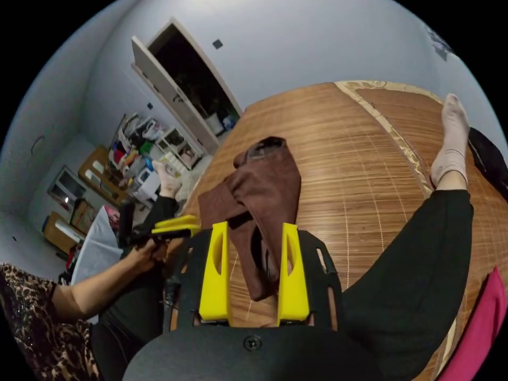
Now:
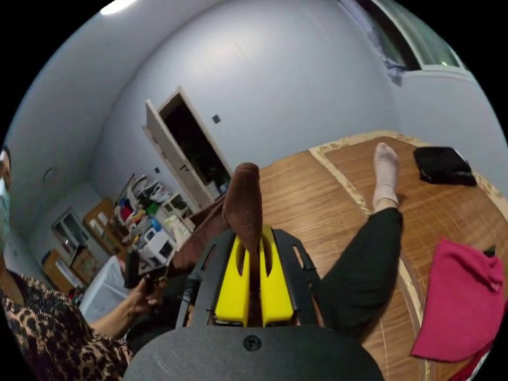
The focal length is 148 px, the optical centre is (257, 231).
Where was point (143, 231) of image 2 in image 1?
[137, 173]
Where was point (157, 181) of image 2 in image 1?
[150, 118]
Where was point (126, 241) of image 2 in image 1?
[123, 185]
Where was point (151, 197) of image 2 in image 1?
[144, 135]
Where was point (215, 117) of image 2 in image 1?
[216, 42]
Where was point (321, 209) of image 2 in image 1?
[355, 154]
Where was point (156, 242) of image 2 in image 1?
[151, 183]
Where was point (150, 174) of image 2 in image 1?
[142, 111]
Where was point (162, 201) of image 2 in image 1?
[156, 138]
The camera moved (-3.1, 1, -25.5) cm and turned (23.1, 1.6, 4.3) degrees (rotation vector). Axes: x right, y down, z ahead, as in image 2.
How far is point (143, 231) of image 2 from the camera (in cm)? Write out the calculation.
Same point in image 1: (137, 173)
Lens distortion: too large to triangulate
Depth by eye ≈ 270.3 cm
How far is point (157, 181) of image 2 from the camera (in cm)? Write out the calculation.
Same point in image 1: (150, 118)
Lens distortion: too large to triangulate
Depth by eye ≈ 296.1 cm
